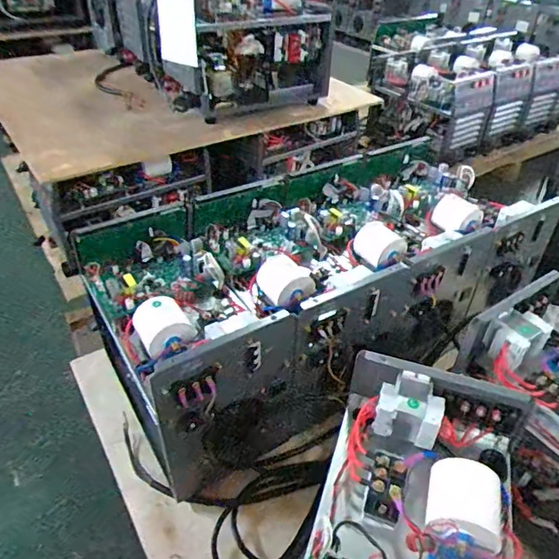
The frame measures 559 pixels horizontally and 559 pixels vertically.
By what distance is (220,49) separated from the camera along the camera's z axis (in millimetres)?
1109

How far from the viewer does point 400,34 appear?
6.811ft

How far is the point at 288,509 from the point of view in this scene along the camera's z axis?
0.77 meters

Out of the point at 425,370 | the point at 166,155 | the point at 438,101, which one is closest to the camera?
the point at 425,370

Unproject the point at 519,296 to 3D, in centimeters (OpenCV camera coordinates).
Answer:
(35.1, 2.5, 68.7)

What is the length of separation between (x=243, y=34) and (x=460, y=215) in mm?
639

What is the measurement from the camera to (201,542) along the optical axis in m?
0.70

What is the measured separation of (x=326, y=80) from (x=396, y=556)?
1.07 metres

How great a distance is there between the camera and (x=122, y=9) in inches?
54.32

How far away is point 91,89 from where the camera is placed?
117.3cm

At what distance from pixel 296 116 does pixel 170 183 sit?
39.5 cm

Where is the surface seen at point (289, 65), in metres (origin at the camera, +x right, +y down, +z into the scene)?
(0.025, -0.533, 1.171)

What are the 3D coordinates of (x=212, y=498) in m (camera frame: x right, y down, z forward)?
(-0.107, 0.349, 0.750)

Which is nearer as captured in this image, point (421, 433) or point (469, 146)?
point (421, 433)

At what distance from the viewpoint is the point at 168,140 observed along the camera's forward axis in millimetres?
1138

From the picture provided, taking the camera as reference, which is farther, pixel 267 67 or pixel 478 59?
pixel 478 59

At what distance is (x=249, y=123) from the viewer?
45.42 inches

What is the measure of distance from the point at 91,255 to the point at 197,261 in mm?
165

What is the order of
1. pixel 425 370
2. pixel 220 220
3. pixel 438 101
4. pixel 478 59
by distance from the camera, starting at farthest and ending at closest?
pixel 478 59, pixel 438 101, pixel 220 220, pixel 425 370

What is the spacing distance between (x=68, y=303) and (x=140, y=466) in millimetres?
423

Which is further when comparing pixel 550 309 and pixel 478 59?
pixel 478 59

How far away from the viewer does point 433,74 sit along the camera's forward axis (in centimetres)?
158.5

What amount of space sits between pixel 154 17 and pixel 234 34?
18.6 cm
